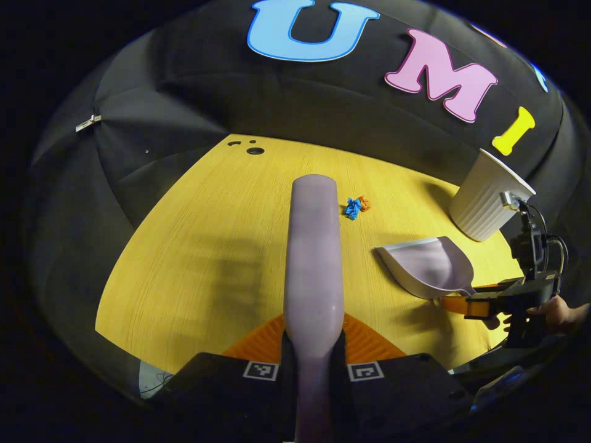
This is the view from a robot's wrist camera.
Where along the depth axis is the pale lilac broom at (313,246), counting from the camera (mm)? Close to 120 mm.
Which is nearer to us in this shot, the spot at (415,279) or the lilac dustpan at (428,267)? It looks like the spot at (415,279) is nearer.
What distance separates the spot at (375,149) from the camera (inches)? Roughly 24.4 in from the viewpoint.
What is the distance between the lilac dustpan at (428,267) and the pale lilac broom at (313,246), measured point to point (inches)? Looks like 13.6 in.
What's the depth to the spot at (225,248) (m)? I'd estimate 0.310 m.
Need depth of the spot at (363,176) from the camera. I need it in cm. Maybe 55.9 cm.
